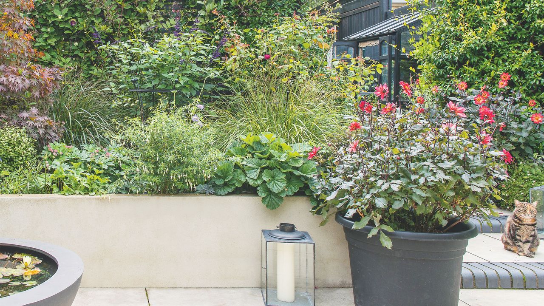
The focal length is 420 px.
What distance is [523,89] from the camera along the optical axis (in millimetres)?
4082

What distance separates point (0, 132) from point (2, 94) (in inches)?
19.7

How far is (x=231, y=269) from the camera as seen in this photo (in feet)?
8.96

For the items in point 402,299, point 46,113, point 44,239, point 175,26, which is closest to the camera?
point 402,299

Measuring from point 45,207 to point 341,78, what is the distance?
280cm

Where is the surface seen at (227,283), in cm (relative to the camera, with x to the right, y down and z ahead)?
(-29, 85, 274)

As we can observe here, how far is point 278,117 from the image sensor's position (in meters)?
3.33

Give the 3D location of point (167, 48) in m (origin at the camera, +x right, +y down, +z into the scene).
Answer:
(-0.96, -0.96, 3.86)

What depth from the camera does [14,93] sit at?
11.1 ft

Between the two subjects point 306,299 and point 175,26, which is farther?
point 175,26

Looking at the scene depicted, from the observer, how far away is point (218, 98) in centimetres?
416

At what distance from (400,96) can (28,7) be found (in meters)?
5.96

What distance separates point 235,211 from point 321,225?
57 cm

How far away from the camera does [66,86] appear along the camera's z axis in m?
4.19

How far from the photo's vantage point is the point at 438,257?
6.99 feet

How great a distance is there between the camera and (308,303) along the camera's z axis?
2.40 meters

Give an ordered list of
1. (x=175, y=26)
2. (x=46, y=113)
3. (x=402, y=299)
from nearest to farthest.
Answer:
(x=402, y=299) < (x=46, y=113) < (x=175, y=26)

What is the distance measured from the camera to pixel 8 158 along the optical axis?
299cm

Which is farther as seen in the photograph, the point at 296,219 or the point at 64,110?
the point at 64,110

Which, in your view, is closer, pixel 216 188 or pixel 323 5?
pixel 216 188

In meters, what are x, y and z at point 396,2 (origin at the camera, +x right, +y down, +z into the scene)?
(2.94, -3.55, 9.94)

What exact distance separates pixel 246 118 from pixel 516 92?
2.67m

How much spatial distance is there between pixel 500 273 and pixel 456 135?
41.1 inches
